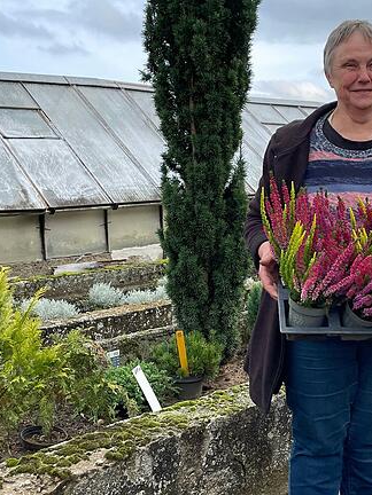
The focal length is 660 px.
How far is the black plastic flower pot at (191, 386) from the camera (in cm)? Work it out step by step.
Opposite edges: (174, 384), (203, 384)
Real span ≈ 16.0 cm
Span in pixels = 203 - 174 = 29 px
Depth = focal length · real span / span in pixels = 660 · 16.0 / 29 = 364.1 cm
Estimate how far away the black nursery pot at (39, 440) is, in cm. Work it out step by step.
Opposite edges: (19, 438), (67, 438)
Real span ≈ 20.6 cm
Span in pixels = 67 - 19 = 48 px
Depth = focal length · real span / span in pixels = 660 · 20.6 / 48 = 283.3 cm
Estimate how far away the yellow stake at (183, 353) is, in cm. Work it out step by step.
Opposite edges: (178, 329), (185, 376)
Real span ≈ 27.5 cm
Span in pixels = √((185 - 178)² + (376 - 329)²) = 48 px
Depth = focal length · real span / span in pixels = 660 · 27.5 / 48 = 378.1 cm
